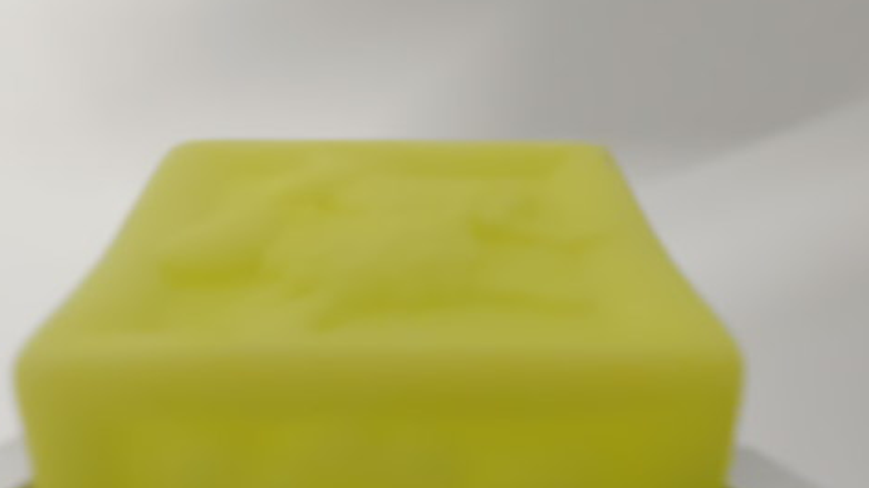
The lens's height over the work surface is 0.20 m.
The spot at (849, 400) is 0.00 m above the work surface.
